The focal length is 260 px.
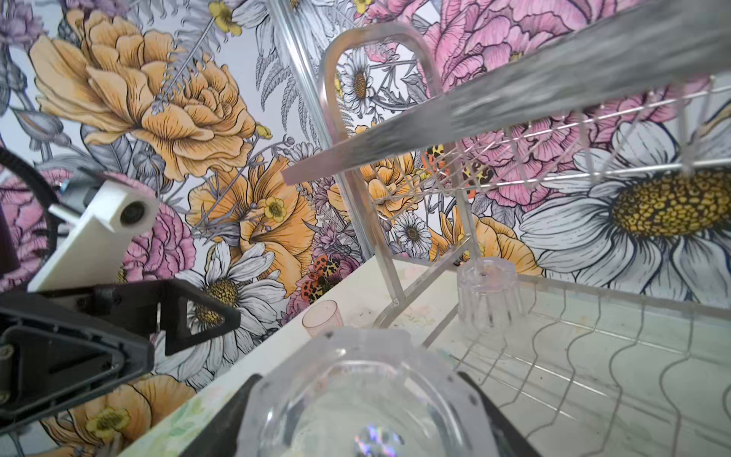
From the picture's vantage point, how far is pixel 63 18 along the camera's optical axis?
1.480ft

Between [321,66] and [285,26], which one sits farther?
[285,26]

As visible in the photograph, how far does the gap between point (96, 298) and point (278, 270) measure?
51.5 centimetres

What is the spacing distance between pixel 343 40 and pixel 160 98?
0.508m

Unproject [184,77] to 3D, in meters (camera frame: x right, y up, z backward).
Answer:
(-0.376, 0.335, -0.553)

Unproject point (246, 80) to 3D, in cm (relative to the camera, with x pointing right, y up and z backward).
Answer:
(-27.2, 36.8, -62.3)

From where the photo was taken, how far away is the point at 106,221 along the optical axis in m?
0.181

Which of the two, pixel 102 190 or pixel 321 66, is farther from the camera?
pixel 321 66

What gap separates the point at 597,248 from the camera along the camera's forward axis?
1.254ft

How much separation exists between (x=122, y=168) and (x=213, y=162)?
161mm

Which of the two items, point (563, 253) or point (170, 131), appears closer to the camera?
point (563, 253)

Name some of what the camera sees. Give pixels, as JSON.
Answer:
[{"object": "little pinkish cup", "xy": [322, 312]}]

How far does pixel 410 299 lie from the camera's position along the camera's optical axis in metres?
0.309

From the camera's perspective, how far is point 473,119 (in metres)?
0.076

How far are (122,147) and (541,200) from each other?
774 millimetres

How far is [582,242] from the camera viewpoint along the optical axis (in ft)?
1.291

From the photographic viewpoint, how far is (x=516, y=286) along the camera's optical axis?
28.3 centimetres

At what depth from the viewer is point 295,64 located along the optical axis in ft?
2.203
